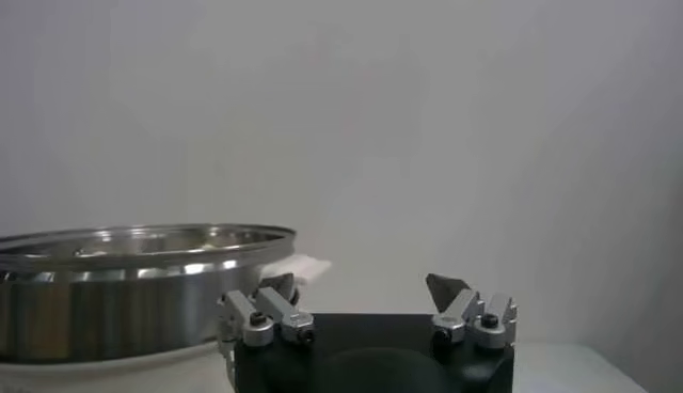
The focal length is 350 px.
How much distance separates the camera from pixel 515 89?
58.7 centimetres

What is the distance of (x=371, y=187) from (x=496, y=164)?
0.217 meters

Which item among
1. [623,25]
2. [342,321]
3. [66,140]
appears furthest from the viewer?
[66,140]

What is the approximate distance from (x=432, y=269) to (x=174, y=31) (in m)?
0.608

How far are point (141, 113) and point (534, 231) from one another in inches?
28.48

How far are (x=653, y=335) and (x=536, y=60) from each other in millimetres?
503

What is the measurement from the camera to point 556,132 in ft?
1.927

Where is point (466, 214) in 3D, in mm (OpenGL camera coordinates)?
(212, -23, -617)

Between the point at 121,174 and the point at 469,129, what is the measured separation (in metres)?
0.631

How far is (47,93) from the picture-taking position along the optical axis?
24.13 inches

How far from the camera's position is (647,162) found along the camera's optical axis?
576 mm

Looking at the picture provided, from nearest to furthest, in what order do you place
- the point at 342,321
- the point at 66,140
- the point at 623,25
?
the point at 342,321 → the point at 623,25 → the point at 66,140

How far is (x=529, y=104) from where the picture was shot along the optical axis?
587 mm

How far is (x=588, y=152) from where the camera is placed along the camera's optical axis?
584 mm

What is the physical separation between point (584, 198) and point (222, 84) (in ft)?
2.141

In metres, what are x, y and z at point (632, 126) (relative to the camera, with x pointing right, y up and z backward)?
(0.469, 0.121, -0.574)

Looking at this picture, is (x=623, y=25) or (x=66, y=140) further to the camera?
(x=66, y=140)

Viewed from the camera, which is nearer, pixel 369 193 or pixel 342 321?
pixel 342 321

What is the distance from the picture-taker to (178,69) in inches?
24.16

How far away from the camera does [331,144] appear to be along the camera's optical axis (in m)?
0.627

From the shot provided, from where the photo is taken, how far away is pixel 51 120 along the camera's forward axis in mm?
623

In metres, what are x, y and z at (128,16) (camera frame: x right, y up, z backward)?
(-0.366, 0.310, -0.592)

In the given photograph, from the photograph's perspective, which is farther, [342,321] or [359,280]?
[359,280]
